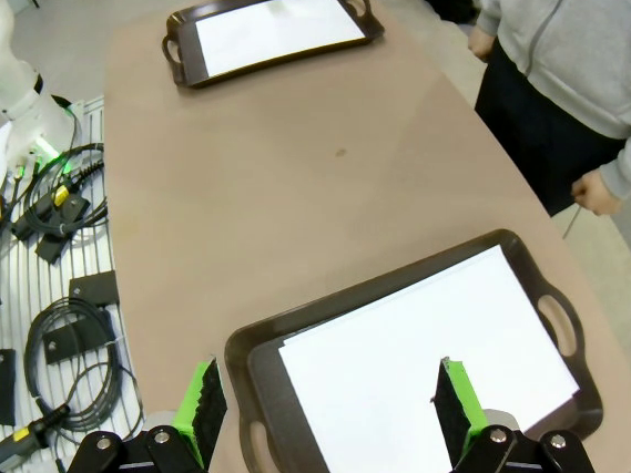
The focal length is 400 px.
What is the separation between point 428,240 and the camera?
50.6cm

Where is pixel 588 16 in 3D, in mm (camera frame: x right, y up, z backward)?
(399, 334, -428)

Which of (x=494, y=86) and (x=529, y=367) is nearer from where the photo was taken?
(x=529, y=367)

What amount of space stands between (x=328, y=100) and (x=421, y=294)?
349 mm

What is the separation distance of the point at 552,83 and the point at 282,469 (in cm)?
70.1

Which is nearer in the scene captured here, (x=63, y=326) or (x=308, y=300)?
(x=308, y=300)

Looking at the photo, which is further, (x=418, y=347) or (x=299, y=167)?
(x=299, y=167)

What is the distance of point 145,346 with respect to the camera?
46.1 cm

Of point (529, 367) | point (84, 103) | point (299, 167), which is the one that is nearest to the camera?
point (529, 367)

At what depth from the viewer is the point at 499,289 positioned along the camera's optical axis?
0.461 m

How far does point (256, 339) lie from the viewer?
0.444 meters

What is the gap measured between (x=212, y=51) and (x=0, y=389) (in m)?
0.772

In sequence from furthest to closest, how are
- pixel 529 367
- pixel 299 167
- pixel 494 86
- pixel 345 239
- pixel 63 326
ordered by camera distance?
pixel 494 86, pixel 63 326, pixel 299 167, pixel 345 239, pixel 529 367

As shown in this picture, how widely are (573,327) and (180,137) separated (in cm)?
63.1

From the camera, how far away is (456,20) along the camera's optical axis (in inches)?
84.88

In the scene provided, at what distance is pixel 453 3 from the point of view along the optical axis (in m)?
2.093

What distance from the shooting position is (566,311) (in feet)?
1.384

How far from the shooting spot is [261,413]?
411 mm

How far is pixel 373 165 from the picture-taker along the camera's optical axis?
1.848ft

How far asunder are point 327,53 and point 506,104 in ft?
1.192

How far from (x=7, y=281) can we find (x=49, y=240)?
5.66 inches

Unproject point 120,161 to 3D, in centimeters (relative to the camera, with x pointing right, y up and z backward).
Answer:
(-32.1, 12.6, -59.9)

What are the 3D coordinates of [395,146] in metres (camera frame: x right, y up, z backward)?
(0.118, 0.134, -0.577)
